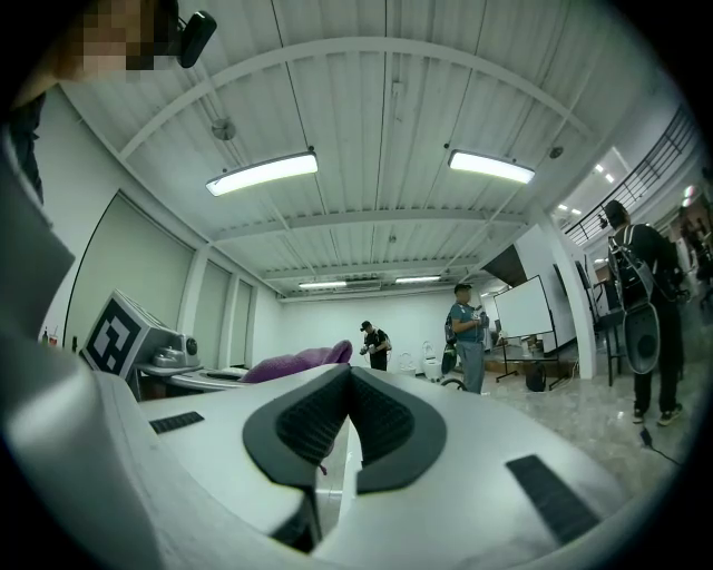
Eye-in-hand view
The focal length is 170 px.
**Question:** what depth is the spot at column 429, row 353 at
[a] 3.94 m
[b] 6.25 m
**Answer:** a

**Question:** How far is the spot at column 439, row 347 from where the picture was taken?
[a] 17.32 m
[b] 4.05 m
[c] 1.96 m
[d] 8.38 m
**Answer:** b

**Question:** For this image, determine the depth of the spot at column 419, row 370.
[a] 8.42 m
[b] 18.31 m
[c] 3.87 m
[d] 1.78 m
**Answer:** c

**Question:** Based on this photo, what's the distance between the spot at column 439, row 347 and the spot at column 462, row 294?
[a] 8.00 m
[b] 2.88 m
[c] 1.72 m
[d] 4.80 m
**Answer:** b

**Question:** Please tell me the depth of the spot at column 284, row 138 as seen from the camera.
[a] 3.60 m
[b] 1.16 m
[c] 2.47 m
[d] 1.70 m
**Answer:** b

**Question:** What is the direct line distance between the spot at column 326, row 302 and the spot at column 419, row 370?
[a] 6.20 m
[b] 3.08 m
**Answer:** b

**Question:** please estimate depth for the spot at column 477, row 234
[a] 3.74 m
[b] 2.34 m
[c] 1.47 m
**Answer:** b

**Question:** I want the one farther from the camera, the spot at column 326, row 302 or the spot at column 462, row 294.
[a] the spot at column 462, row 294
[b] the spot at column 326, row 302
**Answer:** b

